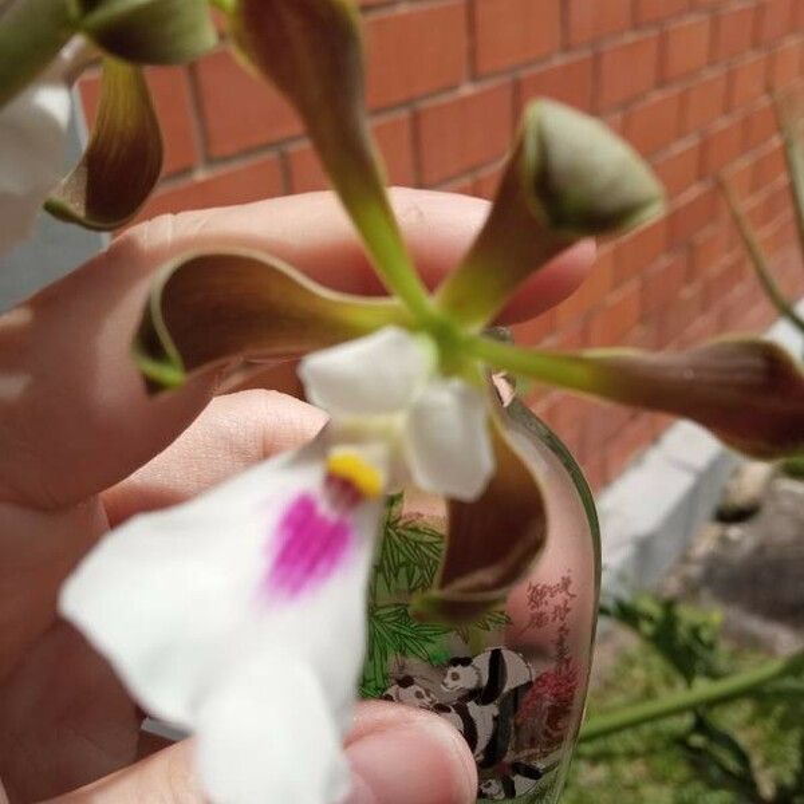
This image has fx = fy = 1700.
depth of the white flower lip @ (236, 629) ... 18 cm
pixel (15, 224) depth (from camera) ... 20 cm
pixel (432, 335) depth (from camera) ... 19 cm
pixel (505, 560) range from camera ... 19 cm
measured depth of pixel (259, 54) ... 19 cm
